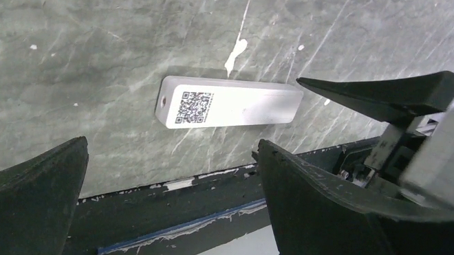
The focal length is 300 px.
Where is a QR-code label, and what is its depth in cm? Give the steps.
Position in the image: (195, 102)
Endpoints: (190, 122), (198, 92)
Apparent size = sqrt((198 - 190)^2 + (122 - 92)^2) = 31 px
Actual size: about 2.4 cm
Depth = focal length * actual size / apparent size = 300 * 2.4 / 31 = 23.2 cm
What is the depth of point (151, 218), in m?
0.282
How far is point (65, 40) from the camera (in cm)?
17.2
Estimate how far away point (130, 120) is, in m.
0.221
